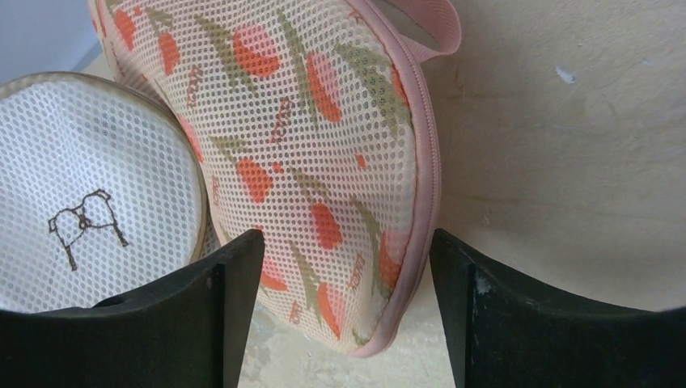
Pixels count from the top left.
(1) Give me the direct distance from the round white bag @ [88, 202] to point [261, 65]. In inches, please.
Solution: Approx. 5.4 inches.
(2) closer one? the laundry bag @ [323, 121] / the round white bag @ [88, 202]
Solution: The laundry bag.
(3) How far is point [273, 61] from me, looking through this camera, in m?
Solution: Approx. 0.151 metres.
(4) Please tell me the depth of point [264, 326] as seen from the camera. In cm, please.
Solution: Approx. 25.9 centimetres.
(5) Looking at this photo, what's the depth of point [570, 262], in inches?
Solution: Approx. 5.4 inches.
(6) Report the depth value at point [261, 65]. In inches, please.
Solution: Approx. 6.1 inches.
